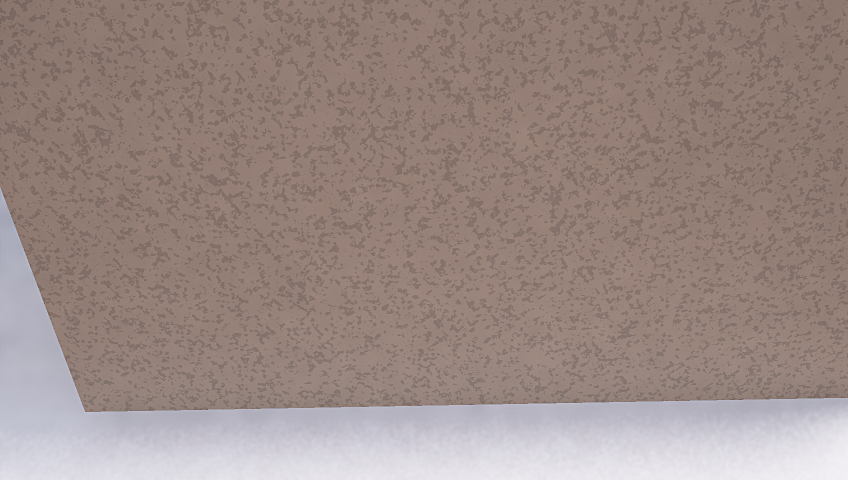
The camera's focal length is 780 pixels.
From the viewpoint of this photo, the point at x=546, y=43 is twenty-eight centimetres away.
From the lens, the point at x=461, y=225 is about thirty-two centimetres away.
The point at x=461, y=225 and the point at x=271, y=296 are nine centimetres apart.
